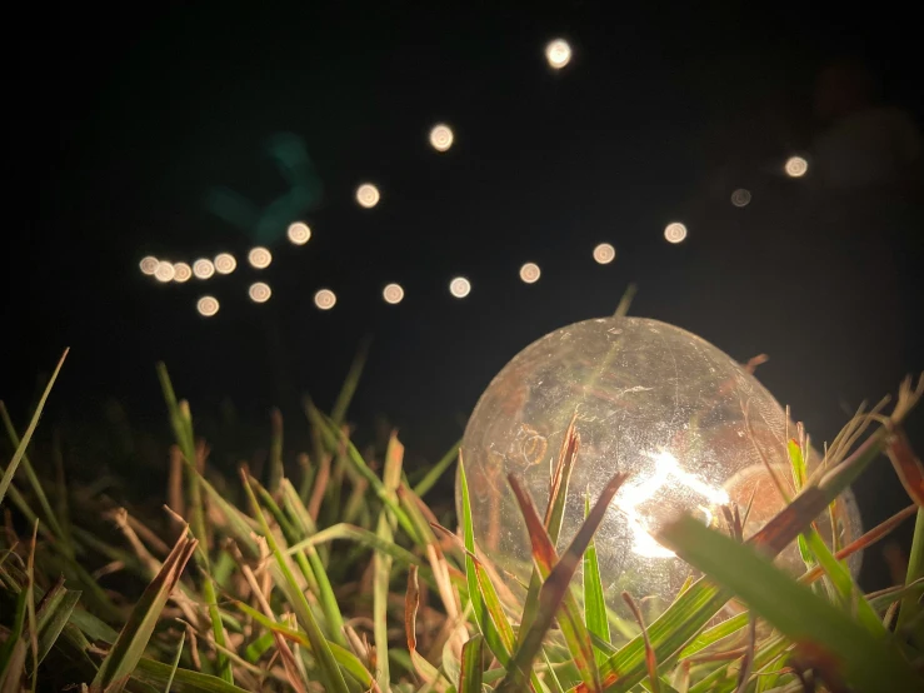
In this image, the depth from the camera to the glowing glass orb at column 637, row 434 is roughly 3.8 inches.
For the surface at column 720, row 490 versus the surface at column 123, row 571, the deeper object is the surface at column 123, row 571.
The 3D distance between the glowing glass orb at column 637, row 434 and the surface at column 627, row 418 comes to 0.1 inches.
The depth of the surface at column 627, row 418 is 3.8 inches.
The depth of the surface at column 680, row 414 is 3.8 inches.
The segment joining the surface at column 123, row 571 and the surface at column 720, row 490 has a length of 4.2 inches.
